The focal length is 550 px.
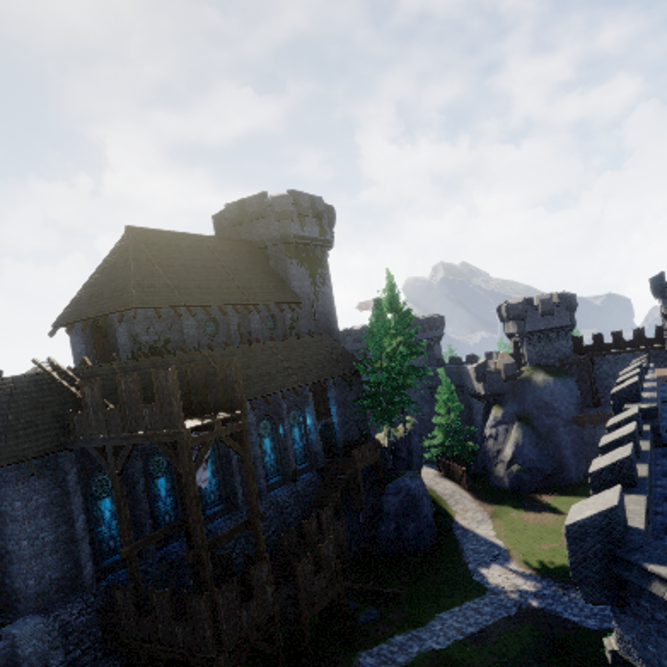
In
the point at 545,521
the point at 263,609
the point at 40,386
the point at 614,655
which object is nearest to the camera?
the point at 614,655

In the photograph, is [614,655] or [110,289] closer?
[614,655]

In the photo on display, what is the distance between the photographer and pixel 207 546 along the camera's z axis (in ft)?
64.5

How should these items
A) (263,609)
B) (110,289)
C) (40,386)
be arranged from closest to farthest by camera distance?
(263,609) → (40,386) → (110,289)

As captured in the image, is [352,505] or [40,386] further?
[352,505]

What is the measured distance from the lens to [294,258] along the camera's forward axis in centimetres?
4427

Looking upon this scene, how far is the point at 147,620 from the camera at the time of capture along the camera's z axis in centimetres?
2124

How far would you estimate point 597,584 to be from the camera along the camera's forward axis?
11.5m

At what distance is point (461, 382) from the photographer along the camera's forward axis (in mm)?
67088

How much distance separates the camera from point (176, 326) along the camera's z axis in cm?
3324

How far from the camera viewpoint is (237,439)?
22.2 m

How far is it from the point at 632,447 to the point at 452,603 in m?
20.1

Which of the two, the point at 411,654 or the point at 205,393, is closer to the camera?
the point at 205,393

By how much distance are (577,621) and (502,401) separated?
28765 millimetres

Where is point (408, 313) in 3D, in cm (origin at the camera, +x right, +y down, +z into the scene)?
(649, -169, 4561)

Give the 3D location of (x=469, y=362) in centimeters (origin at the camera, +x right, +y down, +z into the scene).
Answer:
(1829, 389, 7076)

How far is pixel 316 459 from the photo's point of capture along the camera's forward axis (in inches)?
1471

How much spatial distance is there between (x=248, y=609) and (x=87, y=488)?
8703 millimetres

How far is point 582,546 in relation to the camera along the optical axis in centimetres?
1163

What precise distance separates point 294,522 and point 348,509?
5.27 metres

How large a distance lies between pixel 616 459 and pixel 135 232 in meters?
30.4

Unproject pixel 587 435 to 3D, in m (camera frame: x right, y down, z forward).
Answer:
(23.88, 9.60, 48.74)

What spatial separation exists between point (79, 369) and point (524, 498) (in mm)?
37184
